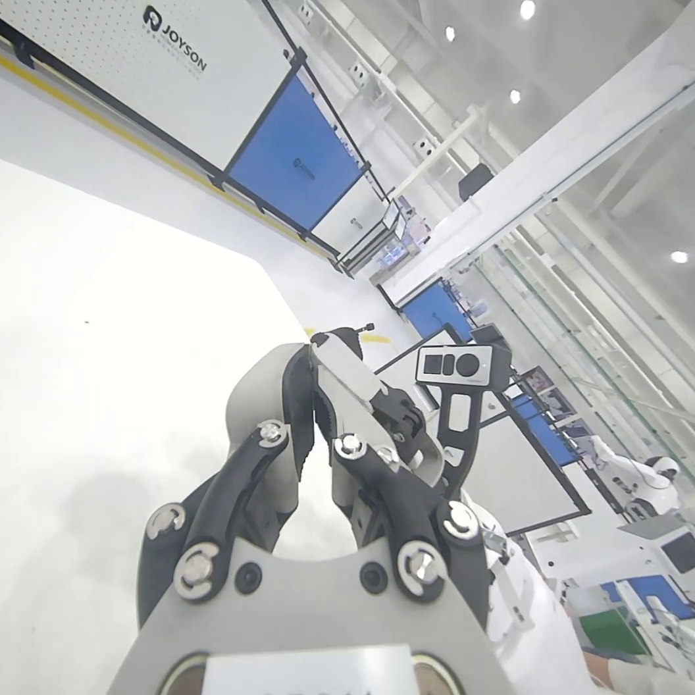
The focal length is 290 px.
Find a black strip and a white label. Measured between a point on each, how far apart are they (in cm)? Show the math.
Black strip: pixel (299, 56), depth ≈ 181.6 cm
White label: pixel (360, 669), depth ≈ 4.6 cm
Gap across the image ≈ 188.8 cm
Depth gap = 181.6 - 4.6 = 177.0 cm
Straight-line distance = sqrt(gap across the image^2 + depth gap^2) = sqrt(188.8^2 + 177.0^2) = 258.8 cm
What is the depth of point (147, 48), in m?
1.503
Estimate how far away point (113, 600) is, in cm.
19.2
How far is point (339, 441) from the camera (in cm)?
8.9
